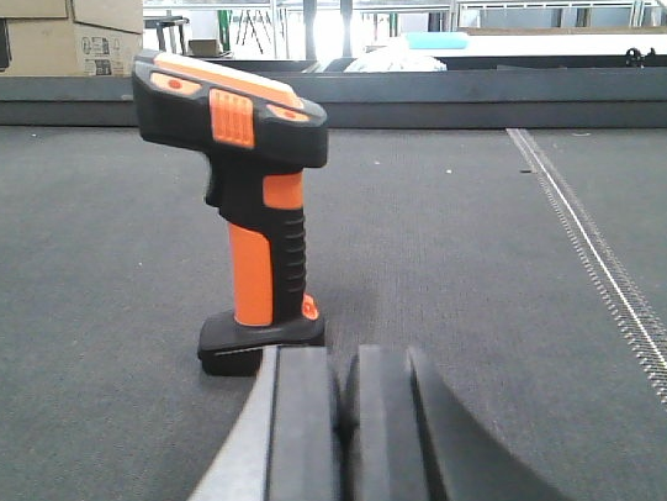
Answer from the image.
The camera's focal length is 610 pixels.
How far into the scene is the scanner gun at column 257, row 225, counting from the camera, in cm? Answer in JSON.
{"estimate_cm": 34.6}
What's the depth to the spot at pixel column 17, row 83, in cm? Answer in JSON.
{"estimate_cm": 96.9}
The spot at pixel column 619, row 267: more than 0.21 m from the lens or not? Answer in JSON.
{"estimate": true}
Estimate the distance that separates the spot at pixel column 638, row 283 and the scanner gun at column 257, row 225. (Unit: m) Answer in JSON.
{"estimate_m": 0.304}
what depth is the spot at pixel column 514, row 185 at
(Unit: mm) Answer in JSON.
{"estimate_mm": 676}
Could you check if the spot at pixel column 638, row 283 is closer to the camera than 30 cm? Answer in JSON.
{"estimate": false}
